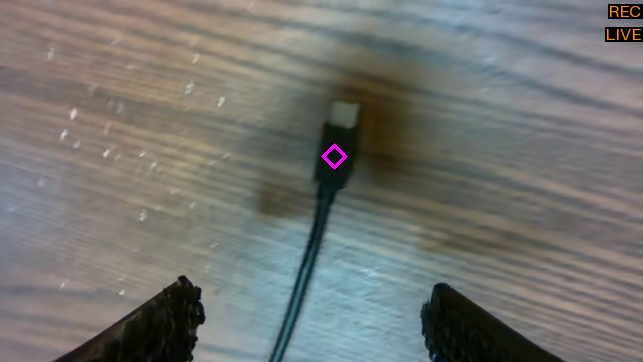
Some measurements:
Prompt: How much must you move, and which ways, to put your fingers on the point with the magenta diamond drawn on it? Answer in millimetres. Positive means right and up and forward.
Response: (5, 33, 29)

